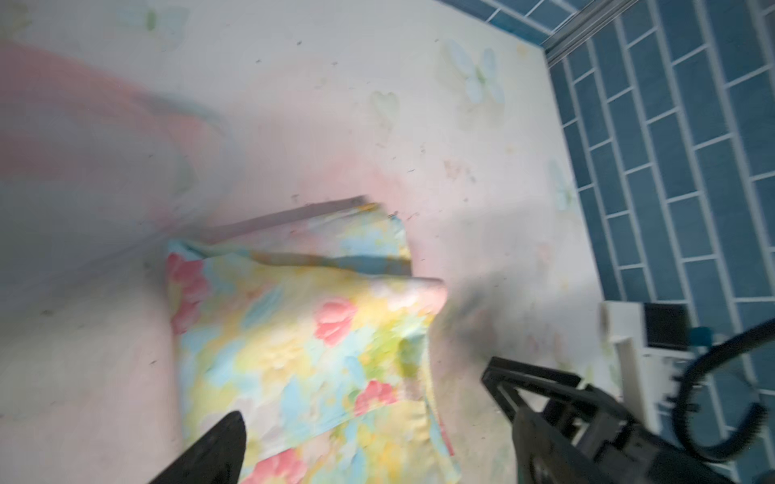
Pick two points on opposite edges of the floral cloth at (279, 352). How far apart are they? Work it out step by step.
Actual size ≈ 17.6 cm
Endpoints: (176, 360), (427, 342)
Size in the image = √((427 − 176)² + (360 − 342)²) = 252 px
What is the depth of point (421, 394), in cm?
22.6
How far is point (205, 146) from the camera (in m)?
0.19
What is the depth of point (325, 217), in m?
0.22
